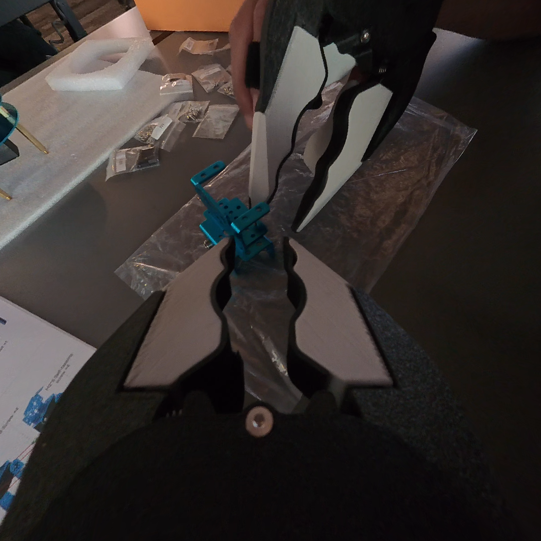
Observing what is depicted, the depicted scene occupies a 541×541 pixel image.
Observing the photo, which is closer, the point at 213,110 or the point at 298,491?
the point at 298,491

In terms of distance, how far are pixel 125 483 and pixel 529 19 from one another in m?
0.459

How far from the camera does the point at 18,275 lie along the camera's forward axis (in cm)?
21.3

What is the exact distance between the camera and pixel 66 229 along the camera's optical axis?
23.1cm

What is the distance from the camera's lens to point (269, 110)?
0.130 metres

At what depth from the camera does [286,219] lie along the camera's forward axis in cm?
20.8

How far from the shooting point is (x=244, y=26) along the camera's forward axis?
13.7 centimetres

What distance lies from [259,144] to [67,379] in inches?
8.05

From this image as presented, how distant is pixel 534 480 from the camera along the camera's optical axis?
128 mm

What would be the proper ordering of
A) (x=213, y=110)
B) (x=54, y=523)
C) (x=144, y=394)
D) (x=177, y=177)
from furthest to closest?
1. (x=213, y=110)
2. (x=177, y=177)
3. (x=144, y=394)
4. (x=54, y=523)

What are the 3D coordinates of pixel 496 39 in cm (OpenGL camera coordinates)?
(25.1, 25.9, -27.2)

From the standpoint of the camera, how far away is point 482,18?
0.248 meters

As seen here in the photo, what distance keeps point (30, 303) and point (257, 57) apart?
252 millimetres

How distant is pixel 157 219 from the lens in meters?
0.224

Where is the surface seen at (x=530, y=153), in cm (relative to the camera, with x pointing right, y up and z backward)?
(21.8, 10.0, -20.9)

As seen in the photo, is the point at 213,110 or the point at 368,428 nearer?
the point at 368,428

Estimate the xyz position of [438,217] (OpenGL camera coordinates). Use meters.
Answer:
(0.130, 0.042, -0.194)

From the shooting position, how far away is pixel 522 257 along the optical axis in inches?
6.85

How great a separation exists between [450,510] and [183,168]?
0.280m

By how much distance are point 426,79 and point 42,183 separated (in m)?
0.434

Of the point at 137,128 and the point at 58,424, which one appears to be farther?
the point at 137,128

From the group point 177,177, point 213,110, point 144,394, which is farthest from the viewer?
point 213,110

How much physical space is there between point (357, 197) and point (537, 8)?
0.886ft
